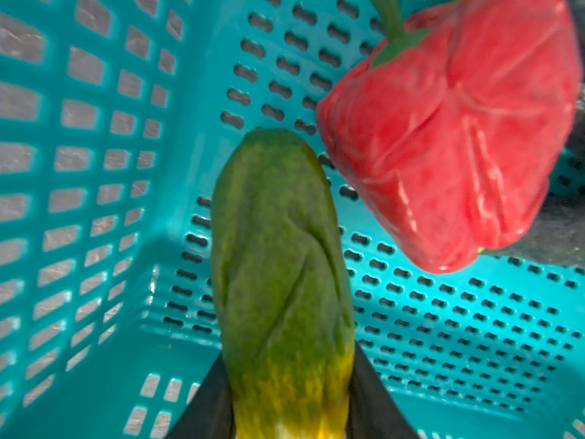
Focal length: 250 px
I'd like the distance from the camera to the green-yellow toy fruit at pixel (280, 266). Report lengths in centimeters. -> Approx. 6.0 centimeters
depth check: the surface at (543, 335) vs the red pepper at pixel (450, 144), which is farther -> The surface at (543, 335)
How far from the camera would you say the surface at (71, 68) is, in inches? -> Approx. 2.1 inches
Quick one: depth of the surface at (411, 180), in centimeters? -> Approx. 6.8 centimeters
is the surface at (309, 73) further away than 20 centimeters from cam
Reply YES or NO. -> NO
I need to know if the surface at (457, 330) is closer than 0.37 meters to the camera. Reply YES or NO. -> YES
